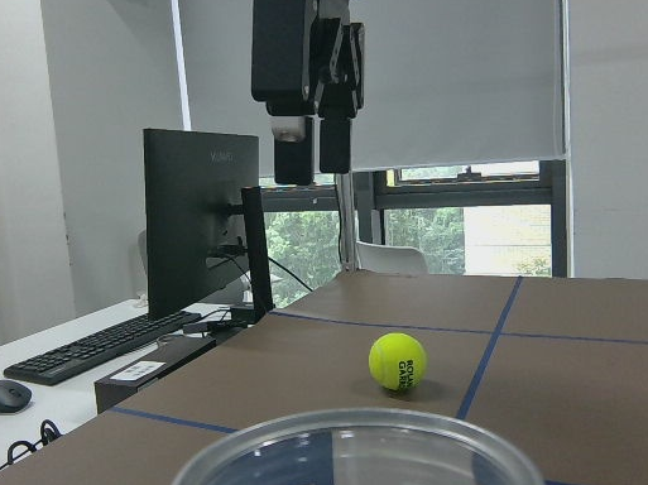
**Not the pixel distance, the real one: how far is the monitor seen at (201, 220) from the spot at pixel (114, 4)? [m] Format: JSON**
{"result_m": 1.73}

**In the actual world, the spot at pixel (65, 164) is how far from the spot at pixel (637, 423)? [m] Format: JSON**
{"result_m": 2.07}

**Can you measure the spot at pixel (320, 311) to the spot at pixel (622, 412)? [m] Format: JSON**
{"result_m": 0.56}

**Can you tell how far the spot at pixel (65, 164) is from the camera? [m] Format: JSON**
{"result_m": 2.16}

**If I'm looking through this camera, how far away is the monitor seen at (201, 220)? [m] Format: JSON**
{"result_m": 1.10}

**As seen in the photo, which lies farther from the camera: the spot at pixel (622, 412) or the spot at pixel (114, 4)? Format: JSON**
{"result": "spot at pixel (114, 4)"}

